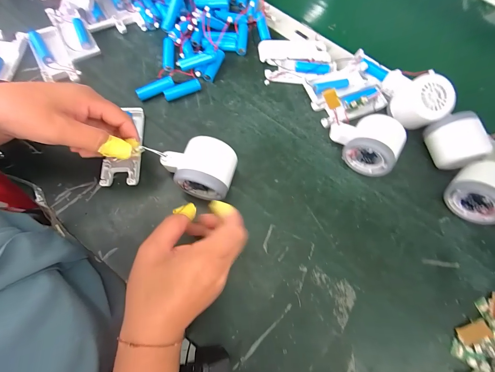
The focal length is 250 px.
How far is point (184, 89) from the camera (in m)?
0.338
